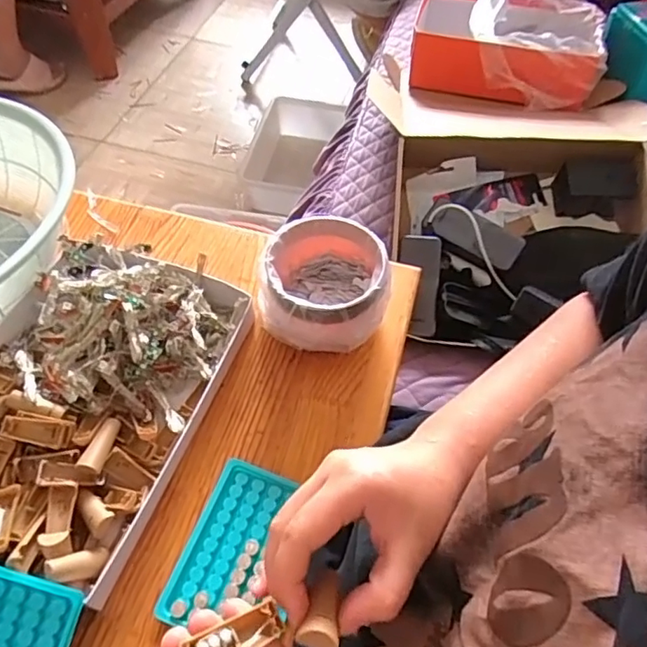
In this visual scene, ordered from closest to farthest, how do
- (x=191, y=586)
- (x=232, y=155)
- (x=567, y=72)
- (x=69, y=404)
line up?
1. (x=191, y=586)
2. (x=69, y=404)
3. (x=567, y=72)
4. (x=232, y=155)

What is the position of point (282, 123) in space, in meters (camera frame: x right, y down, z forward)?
(-0.117, -0.578, 1.567)

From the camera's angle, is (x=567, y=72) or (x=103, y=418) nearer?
(x=103, y=418)

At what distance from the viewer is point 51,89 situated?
5.316 feet

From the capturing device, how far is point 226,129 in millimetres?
1612

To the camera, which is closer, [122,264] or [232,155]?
[122,264]

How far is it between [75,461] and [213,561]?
141 mm

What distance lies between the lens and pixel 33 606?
1.316 ft

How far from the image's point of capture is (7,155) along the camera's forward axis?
653 mm

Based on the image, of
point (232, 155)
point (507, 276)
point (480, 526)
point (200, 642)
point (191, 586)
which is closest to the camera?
point (200, 642)

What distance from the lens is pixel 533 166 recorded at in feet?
2.553

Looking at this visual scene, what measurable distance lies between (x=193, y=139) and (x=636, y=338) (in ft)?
5.039

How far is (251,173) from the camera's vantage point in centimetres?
156.8

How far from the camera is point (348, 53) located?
1635 millimetres

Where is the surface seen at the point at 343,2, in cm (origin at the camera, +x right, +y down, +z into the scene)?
(5.5, -90.3, 150.4)

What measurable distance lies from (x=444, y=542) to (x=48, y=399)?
0.358 metres

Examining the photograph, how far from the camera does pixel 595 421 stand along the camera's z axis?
9.54 inches

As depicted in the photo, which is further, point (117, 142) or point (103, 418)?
point (117, 142)

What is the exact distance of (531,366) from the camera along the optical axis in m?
0.387

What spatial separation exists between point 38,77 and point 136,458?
1554mm

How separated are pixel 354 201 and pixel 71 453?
0.537 meters

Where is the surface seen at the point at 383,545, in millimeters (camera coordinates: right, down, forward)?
(32, 116, 300)

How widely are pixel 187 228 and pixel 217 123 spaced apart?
109.2 centimetres
